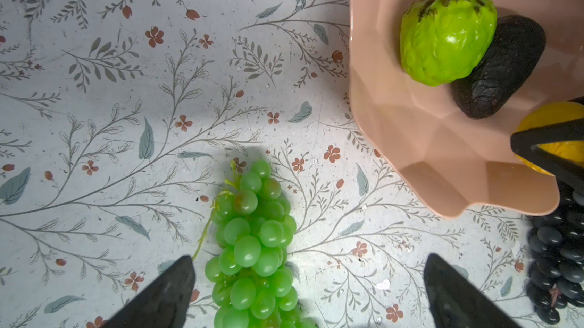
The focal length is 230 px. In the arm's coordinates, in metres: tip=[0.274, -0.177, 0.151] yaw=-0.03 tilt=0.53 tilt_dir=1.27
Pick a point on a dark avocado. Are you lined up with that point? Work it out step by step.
Dark avocado: at (482, 92)
Spot straight below the gripper: (286, 197)
Error right in the image ≈ 0.174 m
Error up in the image ≈ 0.090 m
Image right, in the arm's axes = (cos(yaw), sin(yaw)) = (cos(-0.03), sin(-0.03)) = (1.000, -0.030)
Image up, in the arm's axes = (-sin(yaw), cos(yaw)) = (0.030, 1.000)
Move = error right × image right + error up × image up = 0.174 × (1.000, -0.030) + 0.090 × (0.030, 1.000) = (0.177, 0.085) m
New position = tip + move = (0.274, -0.177) + (0.177, 0.085) = (0.451, -0.092) m
Distance to move = √(0.177² + 0.085²) = 0.196 m
Lined up (within 0.02 m)? 0.196 ≥ 0.02, so no
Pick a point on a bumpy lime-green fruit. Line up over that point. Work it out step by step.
Bumpy lime-green fruit: at (447, 26)
Spot straight below the gripper: (286, 197)
Error right in the image ≈ 0.118 m
Error up in the image ≈ 0.130 m
Image right, in the arm's axes = (cos(yaw), sin(yaw)) = (cos(-0.03), sin(-0.03)) = (1.000, -0.030)
Image up, in the arm's axes = (-sin(yaw), cos(yaw)) = (0.030, 1.000)
Move = error right × image right + error up × image up = 0.118 × (1.000, -0.030) + 0.130 × (0.030, 1.000) = (0.122, 0.126) m
New position = tip + move = (0.274, -0.177) + (0.122, 0.126) = (0.396, -0.051) m
Distance to move = √(0.122² + 0.126²) = 0.175 m
Lined up to begin with (within 0.02 m)? 0.175 ≥ 0.02, so no
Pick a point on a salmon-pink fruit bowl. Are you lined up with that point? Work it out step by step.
Salmon-pink fruit bowl: at (452, 156)
Spot straight below the gripper: (286, 197)
Error right in the image ≈ 0.161 m
Error up in the image ≈ 0.034 m
Image right, in the arm's axes = (cos(yaw), sin(yaw)) = (cos(-0.03), sin(-0.03)) = (1.000, -0.030)
Image up, in the arm's axes = (-sin(yaw), cos(yaw)) = (0.030, 1.000)
Move = error right × image right + error up × image up = 0.161 × (1.000, -0.030) + 0.034 × (0.030, 1.000) = (0.162, 0.029) m
New position = tip + move = (0.274, -0.177) + (0.162, 0.029) = (0.436, -0.148) m
Distance to move = √(0.162² + 0.029²) = 0.165 m
Lined up (within 0.02 m)? 0.165 ≥ 0.02, so no
